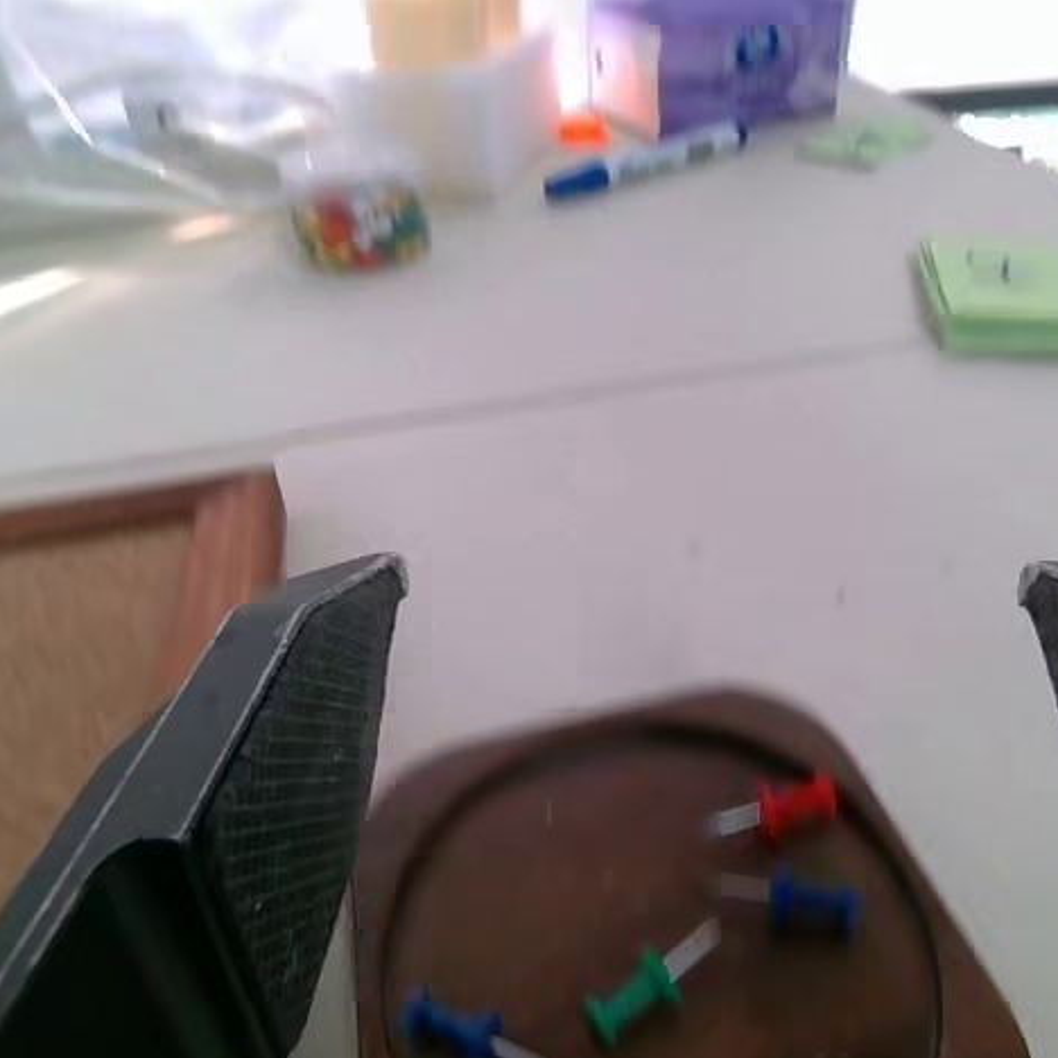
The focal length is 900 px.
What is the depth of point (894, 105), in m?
0.574
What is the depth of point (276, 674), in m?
0.069
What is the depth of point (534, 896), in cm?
14.6
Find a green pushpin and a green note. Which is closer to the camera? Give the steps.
Green pushpin: at (654, 984), depth ≈ 13.4 cm
Green note: at (860, 141), depth ≈ 51.1 cm
Depths: 13.4 < 51.1
Closer to the camera: green pushpin
